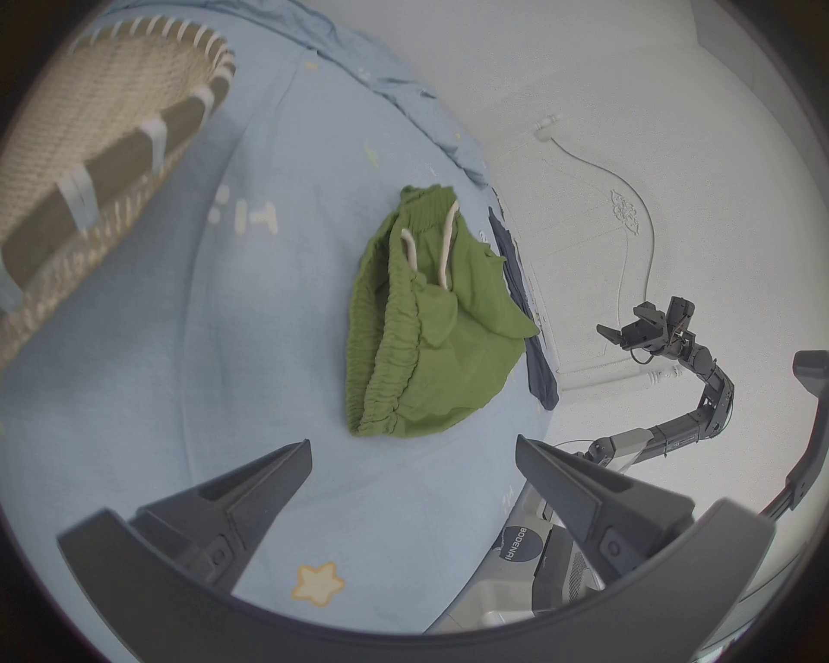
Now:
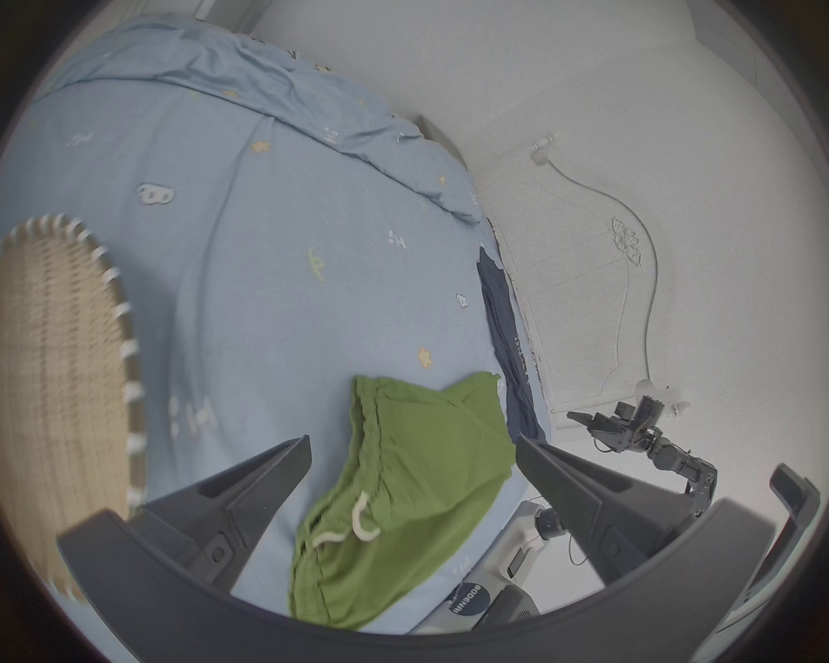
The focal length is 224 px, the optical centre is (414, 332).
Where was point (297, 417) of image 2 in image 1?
[355, 262]
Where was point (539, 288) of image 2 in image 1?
[542, 253]
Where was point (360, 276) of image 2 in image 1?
[403, 178]
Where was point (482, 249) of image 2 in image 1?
[490, 209]
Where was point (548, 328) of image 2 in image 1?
[551, 291]
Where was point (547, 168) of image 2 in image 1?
[549, 145]
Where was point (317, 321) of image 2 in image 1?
[372, 192]
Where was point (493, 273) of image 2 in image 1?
[501, 231]
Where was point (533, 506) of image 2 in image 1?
hidden
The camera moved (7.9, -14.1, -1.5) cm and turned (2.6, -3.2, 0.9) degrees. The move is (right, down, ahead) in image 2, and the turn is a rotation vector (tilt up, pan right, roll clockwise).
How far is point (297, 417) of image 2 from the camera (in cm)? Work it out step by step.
Same point in image 1: (355, 262)
Lens distortion: too large to triangulate
Depth ≈ 20.9 cm
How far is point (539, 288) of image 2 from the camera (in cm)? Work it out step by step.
Same point in image 1: (542, 253)
Lens distortion: too large to triangulate
Depth ≈ 92.7 cm
